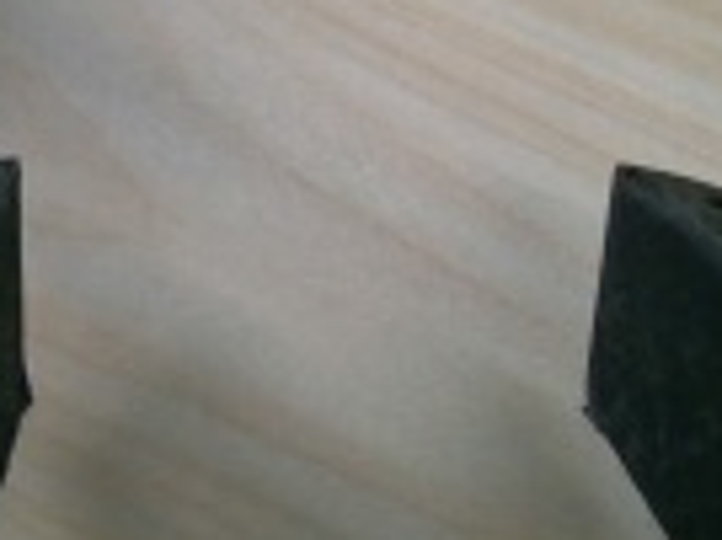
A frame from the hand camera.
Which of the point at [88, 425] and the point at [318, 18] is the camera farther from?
The point at [318, 18]
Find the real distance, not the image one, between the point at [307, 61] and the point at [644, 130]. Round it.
4cm
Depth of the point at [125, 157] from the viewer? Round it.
13cm
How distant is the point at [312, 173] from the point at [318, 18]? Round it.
2cm
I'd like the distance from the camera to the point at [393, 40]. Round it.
14cm
